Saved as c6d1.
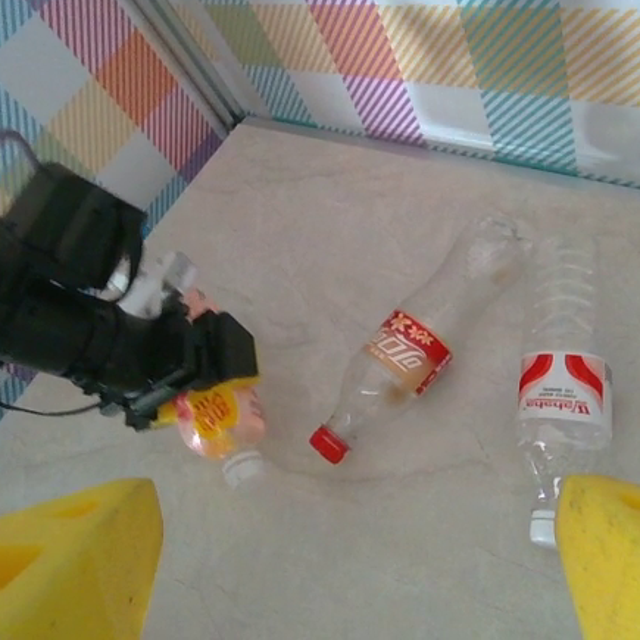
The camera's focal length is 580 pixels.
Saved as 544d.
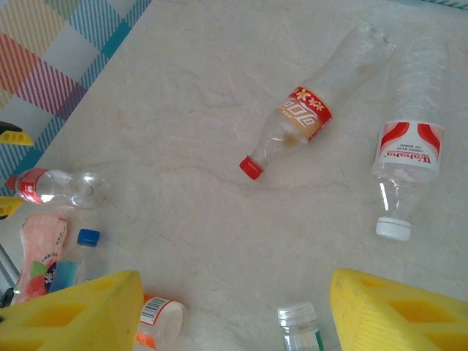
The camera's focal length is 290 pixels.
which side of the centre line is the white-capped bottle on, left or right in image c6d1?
Right
